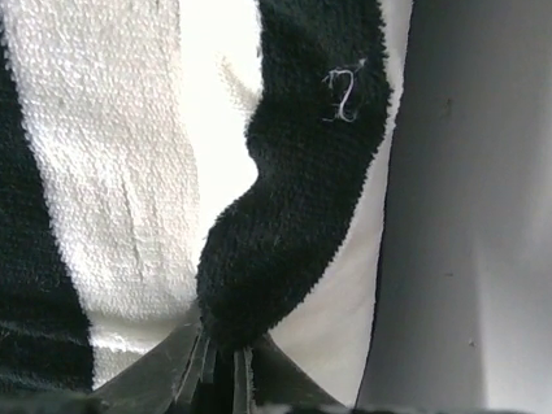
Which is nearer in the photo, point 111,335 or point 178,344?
point 178,344

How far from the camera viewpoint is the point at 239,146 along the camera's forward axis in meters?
0.14

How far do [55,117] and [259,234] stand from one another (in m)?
0.07

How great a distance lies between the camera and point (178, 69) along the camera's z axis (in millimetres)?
145

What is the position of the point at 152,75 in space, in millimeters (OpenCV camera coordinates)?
(-34, -36, 144)

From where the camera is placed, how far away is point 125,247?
15.0 cm

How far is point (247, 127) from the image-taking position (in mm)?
138

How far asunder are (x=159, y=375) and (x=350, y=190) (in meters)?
0.07

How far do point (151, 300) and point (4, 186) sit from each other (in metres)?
0.06

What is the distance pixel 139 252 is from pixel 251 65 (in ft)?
0.20

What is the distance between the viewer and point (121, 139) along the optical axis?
14.6 centimetres

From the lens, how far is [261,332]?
0.12 m

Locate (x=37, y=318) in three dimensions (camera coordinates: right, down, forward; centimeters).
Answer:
(-7.6, 3.5, 15.6)

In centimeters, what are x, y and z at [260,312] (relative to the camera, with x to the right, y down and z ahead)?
(-0.4, 2.5, 12.1)

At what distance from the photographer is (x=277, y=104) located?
135mm

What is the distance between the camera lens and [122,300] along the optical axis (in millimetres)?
153

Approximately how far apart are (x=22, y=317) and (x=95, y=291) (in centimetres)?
2.7

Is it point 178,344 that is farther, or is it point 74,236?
point 74,236

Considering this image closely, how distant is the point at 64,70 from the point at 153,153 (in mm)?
33

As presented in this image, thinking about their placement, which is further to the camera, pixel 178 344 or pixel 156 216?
pixel 156 216

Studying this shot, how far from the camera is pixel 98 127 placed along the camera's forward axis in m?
0.14
